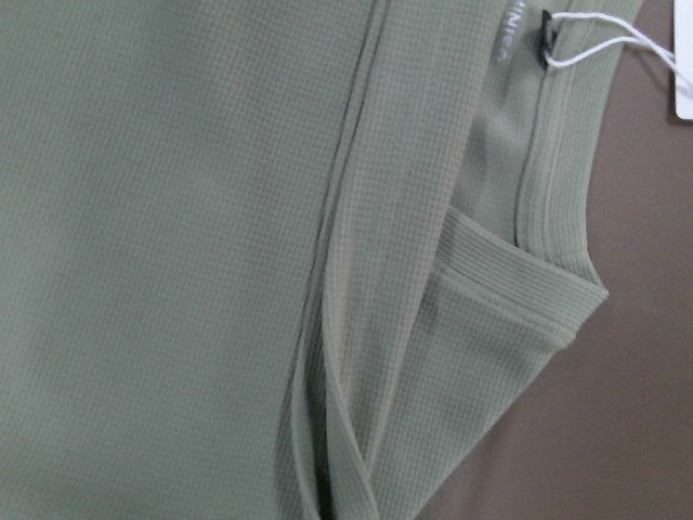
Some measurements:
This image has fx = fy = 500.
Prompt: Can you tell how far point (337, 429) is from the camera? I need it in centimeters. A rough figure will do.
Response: 17 centimeters

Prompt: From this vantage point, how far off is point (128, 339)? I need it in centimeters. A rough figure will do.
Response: 17 centimeters

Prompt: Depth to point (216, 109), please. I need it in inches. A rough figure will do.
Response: 7 inches

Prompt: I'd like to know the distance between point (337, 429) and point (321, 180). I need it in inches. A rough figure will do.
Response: 3 inches

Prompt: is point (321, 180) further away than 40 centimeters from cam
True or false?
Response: false

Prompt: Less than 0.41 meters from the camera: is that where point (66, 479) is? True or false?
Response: true

